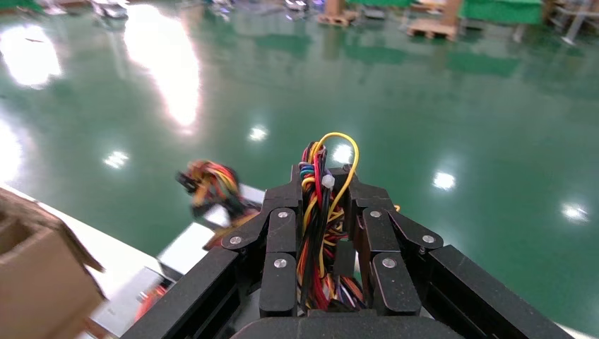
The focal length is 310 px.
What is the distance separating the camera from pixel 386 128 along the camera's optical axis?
9.221ft

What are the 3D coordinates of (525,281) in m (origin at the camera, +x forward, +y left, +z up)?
(1.552, -1.137, -0.552)

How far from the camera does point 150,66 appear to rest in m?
3.815

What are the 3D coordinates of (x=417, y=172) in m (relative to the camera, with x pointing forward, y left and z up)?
(2.275, -0.853, 0.002)

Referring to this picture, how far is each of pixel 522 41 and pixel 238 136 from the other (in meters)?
6.360

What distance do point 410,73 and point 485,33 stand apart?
3655 mm

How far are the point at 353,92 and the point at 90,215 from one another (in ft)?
8.858

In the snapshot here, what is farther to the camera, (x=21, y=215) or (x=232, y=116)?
(x=232, y=116)

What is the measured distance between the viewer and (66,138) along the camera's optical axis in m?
2.408

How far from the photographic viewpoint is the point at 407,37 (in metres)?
5.720

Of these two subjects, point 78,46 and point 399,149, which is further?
point 78,46

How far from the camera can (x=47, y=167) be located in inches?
82.80

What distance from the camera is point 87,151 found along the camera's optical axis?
2.282 meters

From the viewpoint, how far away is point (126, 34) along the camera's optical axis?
4959 millimetres

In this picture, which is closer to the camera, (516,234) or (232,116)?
(516,234)

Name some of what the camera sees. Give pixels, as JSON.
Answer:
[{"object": "wires", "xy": [318, 219]}]

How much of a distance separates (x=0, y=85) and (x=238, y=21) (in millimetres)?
4082

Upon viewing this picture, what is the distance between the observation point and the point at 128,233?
5.482 ft
